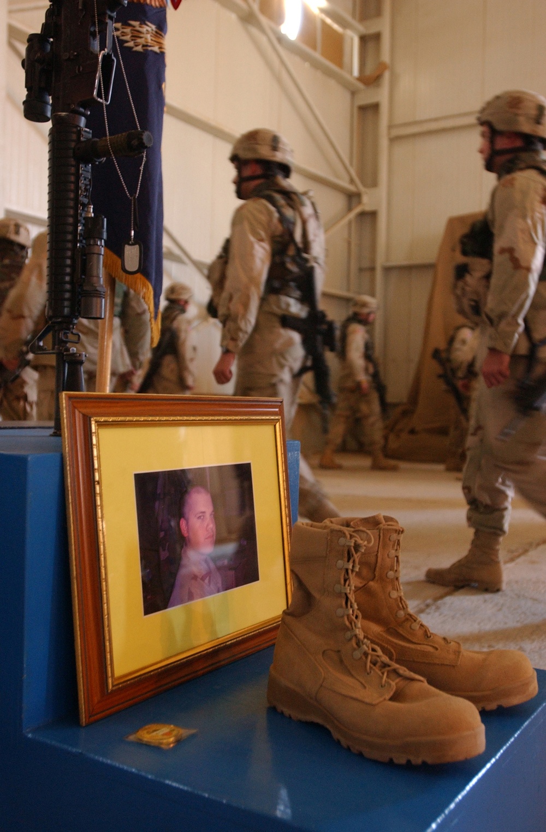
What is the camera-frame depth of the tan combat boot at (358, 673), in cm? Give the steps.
Opposite edges: (298, 523), (444, 762)
Actual size across the line of sight ≈ 33.6 cm
Size in pixels = √((444 − 298)² + (762 − 523)²) = 280 px
Focal length ≈ 720 px
Depth = focal length × actual size ÷ size in pixels = 720 × 33.6 ÷ 280 = 86.4 cm
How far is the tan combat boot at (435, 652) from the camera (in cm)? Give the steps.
Opposite edges: (333, 519), (511, 706)
Actual size across the line of sight ≈ 34.1 cm
Size in pixels = √((511 − 333)² + (706 − 519)²) = 258 px
Depth = focal length × actual size ÷ size in pixels = 720 × 34.1 ÷ 258 = 95.2 cm
